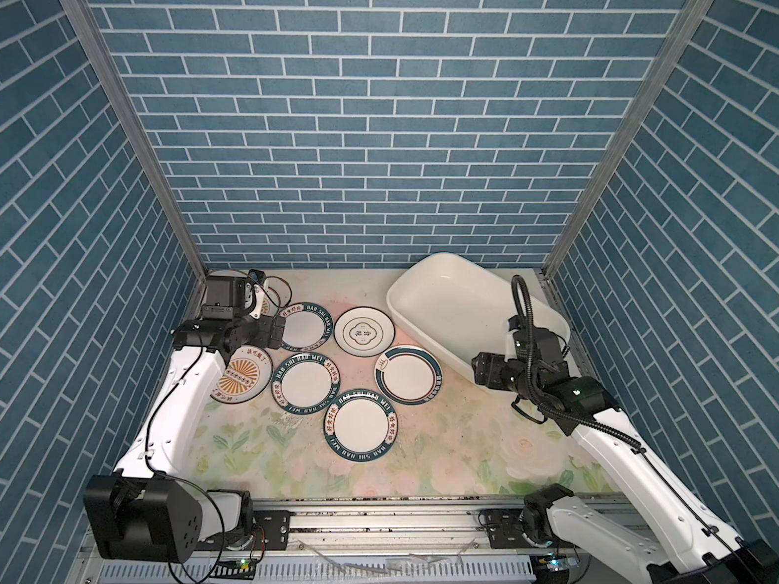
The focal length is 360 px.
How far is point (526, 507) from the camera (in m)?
0.675
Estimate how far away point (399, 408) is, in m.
0.923
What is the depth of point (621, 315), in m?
0.928
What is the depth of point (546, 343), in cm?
57.4
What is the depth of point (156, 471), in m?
0.404
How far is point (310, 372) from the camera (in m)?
0.996
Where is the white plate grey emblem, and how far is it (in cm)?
(363, 330), 107.4 cm
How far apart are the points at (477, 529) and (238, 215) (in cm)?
102.1
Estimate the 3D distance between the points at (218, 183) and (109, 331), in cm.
47.8
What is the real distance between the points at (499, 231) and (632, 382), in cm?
54.5
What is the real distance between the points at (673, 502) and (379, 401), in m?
0.595
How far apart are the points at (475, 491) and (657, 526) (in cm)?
41.3
